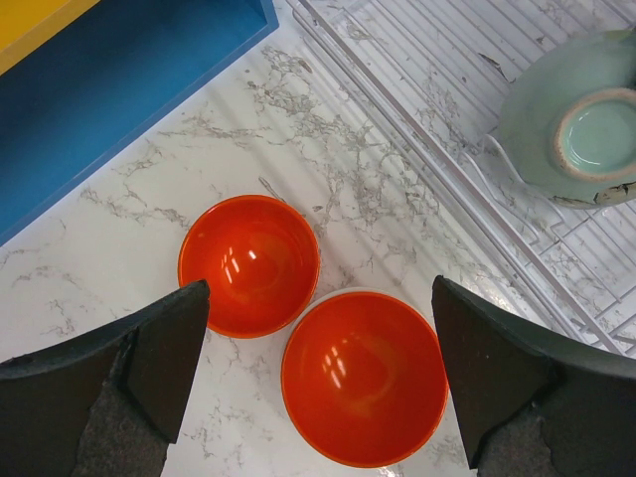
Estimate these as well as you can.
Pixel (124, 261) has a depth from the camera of 37.1 cm.
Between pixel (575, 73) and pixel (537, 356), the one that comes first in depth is pixel (537, 356).
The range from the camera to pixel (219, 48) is 40.2 cm.
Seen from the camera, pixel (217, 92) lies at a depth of 40.2 cm.
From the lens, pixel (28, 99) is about 41.3 cm away.
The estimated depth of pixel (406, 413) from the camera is 26.4 cm.
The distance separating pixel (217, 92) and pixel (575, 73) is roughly 31.6 cm.
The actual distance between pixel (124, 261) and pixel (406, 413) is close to 28.7 cm.
